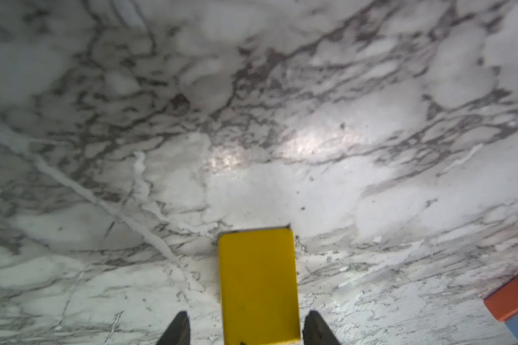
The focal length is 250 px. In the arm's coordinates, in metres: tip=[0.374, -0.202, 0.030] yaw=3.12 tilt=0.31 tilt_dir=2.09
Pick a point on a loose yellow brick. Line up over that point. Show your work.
Loose yellow brick: at (258, 287)
Where the gripper would land: (243, 329)
Offset right in the image ≈ 0.007 m
Offset up in the image ≈ 0.013 m
Image right, in the arm's axes = (cos(yaw), sin(yaw)) = (cos(3.12), sin(3.12)) = (-1.000, 0.022)
Image up, in the arm's axes = (-sin(yaw), cos(yaw)) = (-0.022, -1.000)
Move = offset right × image right + offset up × image up = 0.007 × (-1.000, 0.022) + 0.013 × (-0.022, -1.000) = (-0.007, -0.013) m
Target = tip + move = (0.374, -0.202) + (-0.007, -0.013) = (0.367, -0.215) m
Length of the move = √((-0.007)² + (-0.013)²) = 0.015 m
Already lined up (within 0.02 m)? 0.015 < 0.02, so yes
